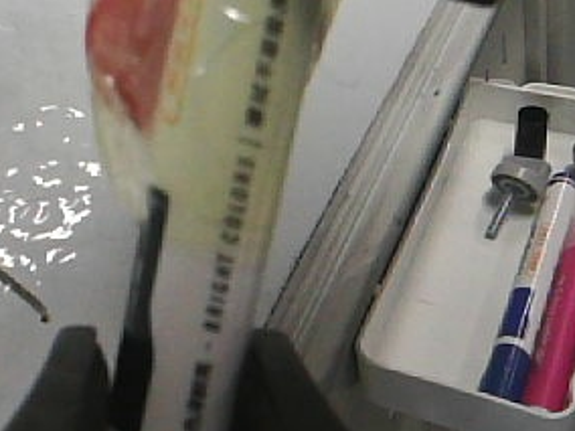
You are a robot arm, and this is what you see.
> As seen in the photo, which lies farther from the camera: the point at (79, 310) or the point at (171, 371)?
(A) the point at (79, 310)
(B) the point at (171, 371)
A
> what is distance of the point at (169, 300) to the camera
(A) 5.3 centimeters
(B) 11.0 centimeters
B
> What distance is the point at (136, 391) from the camera at?
(A) 5.4 centimeters
(B) 10.9 centimeters
B
> At what distance from the camera does the point at (203, 168) appear?
(A) 10.7 centimeters
(B) 6.1 centimeters
A
> At what distance from the camera does the point at (458, 302) appear?
(A) 95.4 centimeters
(B) 184.5 centimeters
(C) 49.3 centimeters
C
